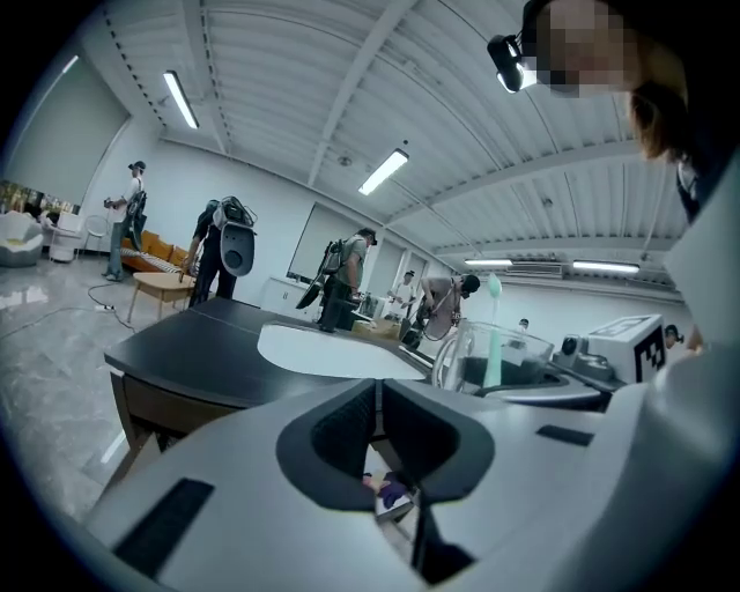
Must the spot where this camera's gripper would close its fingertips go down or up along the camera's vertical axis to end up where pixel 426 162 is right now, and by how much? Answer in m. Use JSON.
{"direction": "up", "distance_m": 1.858}

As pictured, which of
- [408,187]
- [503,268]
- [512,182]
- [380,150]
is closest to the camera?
[512,182]

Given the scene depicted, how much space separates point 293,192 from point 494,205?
12.356 ft

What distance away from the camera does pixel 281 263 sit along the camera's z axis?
3301 mm

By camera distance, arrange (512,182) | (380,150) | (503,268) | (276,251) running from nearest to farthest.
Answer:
(512,182) < (380,150) < (276,251) < (503,268)

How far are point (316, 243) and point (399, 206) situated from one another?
76.18 inches

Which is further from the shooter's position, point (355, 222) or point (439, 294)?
point (355, 222)

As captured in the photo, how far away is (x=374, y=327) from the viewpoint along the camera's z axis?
121.58 inches

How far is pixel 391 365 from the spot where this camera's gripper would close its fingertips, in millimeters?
385

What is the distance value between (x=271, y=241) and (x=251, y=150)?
1879 millimetres

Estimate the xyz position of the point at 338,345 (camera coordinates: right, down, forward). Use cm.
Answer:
(-10.3, 15.1, 51.0)

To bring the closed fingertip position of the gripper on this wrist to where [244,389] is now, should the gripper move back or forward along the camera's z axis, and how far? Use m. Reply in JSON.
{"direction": "forward", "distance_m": 0.060}

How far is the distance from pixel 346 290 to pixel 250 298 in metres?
3.32

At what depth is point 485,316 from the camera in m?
4.42

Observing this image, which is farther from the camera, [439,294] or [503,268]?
[503,268]

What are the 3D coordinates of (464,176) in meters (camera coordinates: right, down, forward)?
(1.260, -1.638, 1.966)

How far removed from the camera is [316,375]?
280 millimetres

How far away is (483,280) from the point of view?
451.2cm

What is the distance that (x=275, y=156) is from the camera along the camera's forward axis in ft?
8.29

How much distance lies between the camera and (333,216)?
12.246 feet

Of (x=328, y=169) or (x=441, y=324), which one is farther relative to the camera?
(x=328, y=169)

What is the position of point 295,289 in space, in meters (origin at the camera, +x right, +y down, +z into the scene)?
(-1.342, -0.099, 2.900)

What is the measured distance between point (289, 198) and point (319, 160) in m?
1.27

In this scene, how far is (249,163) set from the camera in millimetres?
2587

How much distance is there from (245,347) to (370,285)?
13.424ft

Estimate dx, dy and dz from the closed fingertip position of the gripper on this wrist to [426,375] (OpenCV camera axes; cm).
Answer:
(14.4, 17.3, 34.8)

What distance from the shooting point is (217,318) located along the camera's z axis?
32.8 centimetres
